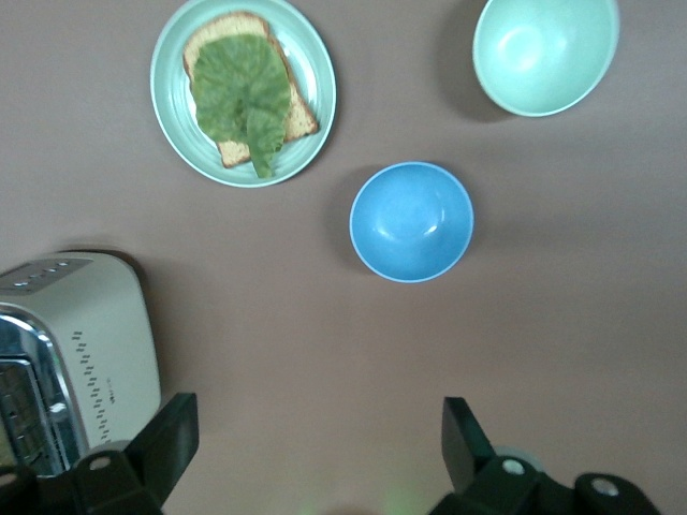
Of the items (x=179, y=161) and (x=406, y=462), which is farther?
(x=406, y=462)

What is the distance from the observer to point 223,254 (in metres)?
0.53

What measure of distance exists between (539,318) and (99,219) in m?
0.58

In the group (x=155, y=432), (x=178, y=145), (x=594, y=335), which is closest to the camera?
(x=155, y=432)

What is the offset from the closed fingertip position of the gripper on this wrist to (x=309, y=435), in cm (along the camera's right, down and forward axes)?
(-4.5, 19.4, 45.1)

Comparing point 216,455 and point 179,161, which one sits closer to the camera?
point 179,161

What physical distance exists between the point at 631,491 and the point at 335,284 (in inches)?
17.86

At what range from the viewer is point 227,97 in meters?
0.44

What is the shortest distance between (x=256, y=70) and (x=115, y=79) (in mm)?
170

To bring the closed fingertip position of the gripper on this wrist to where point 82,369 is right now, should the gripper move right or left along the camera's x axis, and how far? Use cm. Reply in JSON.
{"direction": "left", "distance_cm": 25.0}

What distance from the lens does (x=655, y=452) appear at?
61.0cm

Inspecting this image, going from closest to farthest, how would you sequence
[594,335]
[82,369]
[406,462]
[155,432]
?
[155,432], [82,369], [594,335], [406,462]

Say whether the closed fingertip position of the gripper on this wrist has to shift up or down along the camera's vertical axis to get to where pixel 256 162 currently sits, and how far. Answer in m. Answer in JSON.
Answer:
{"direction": "up", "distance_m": 0.173}

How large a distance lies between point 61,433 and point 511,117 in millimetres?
578

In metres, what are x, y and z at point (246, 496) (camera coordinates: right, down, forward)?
(-0.160, 0.372, 0.657)

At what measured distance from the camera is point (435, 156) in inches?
19.18

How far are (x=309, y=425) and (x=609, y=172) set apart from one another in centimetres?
51.7

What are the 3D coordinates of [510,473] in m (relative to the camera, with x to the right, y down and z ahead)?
(0.040, 0.052, 0.101)

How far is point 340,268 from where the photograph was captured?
0.53 meters

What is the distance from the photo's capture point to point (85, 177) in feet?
1.64

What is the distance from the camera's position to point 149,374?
54.0 cm

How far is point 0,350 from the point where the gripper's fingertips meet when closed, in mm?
366

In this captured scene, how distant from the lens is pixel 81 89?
46.8cm

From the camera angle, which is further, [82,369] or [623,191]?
[623,191]

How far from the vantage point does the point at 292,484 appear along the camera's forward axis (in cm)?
64.6

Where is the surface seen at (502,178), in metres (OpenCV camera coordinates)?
(0.185, -0.099, 0.492)

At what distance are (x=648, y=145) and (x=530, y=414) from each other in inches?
15.07
